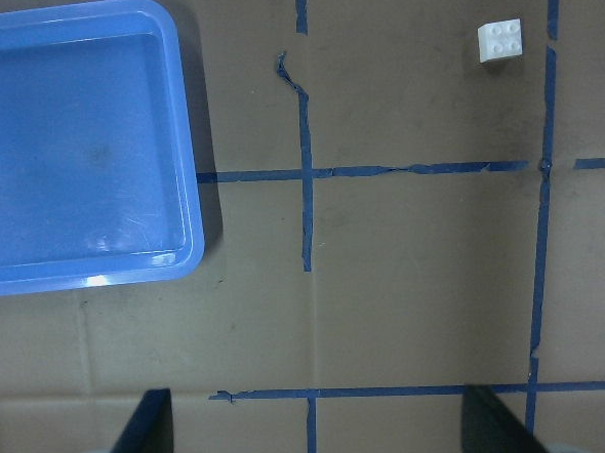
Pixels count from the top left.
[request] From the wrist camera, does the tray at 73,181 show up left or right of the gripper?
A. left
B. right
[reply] A. left
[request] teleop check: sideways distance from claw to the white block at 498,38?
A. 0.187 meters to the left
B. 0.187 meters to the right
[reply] B. 0.187 meters to the right
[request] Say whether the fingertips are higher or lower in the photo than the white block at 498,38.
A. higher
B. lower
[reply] B. lower
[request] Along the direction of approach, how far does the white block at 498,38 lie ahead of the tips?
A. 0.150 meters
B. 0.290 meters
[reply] B. 0.290 meters
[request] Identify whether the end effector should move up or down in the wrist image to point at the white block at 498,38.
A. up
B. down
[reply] A. up
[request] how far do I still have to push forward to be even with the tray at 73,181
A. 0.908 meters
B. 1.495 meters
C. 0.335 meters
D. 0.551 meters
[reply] C. 0.335 meters
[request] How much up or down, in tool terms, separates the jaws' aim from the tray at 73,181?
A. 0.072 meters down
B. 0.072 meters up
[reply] B. 0.072 meters up
